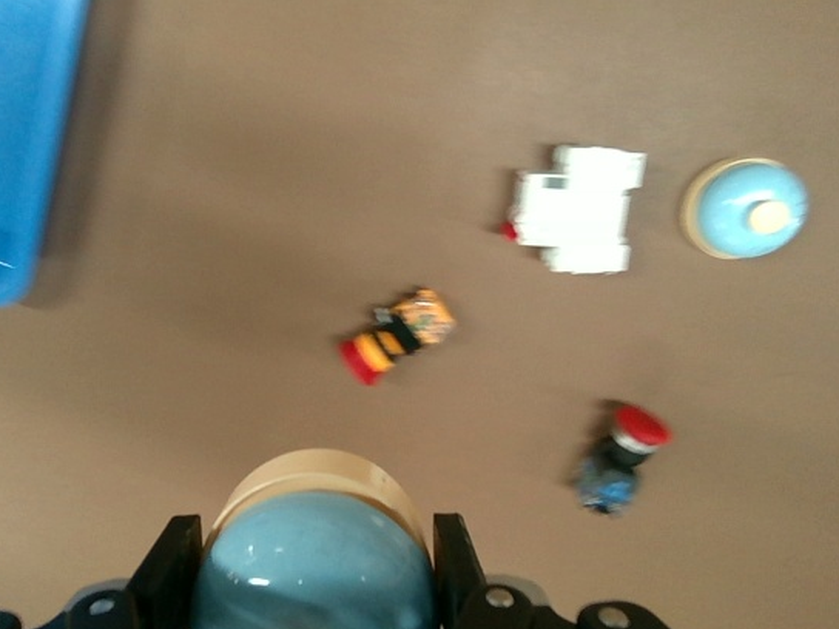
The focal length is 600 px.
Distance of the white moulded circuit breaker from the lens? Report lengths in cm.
~37 centimetres
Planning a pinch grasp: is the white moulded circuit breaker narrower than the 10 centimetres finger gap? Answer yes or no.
yes
